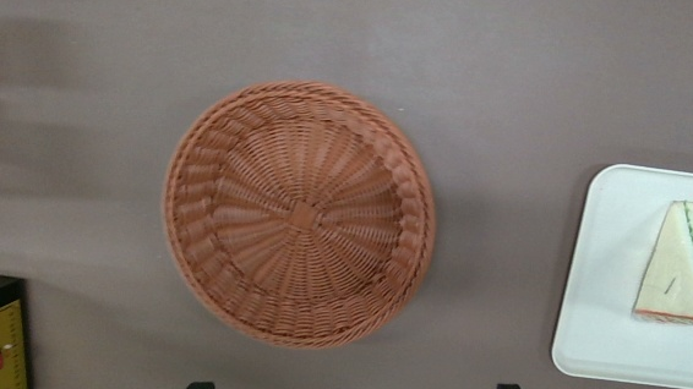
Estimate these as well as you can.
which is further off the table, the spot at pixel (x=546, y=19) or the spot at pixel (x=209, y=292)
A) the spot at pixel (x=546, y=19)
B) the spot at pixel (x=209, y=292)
B) the spot at pixel (x=209, y=292)
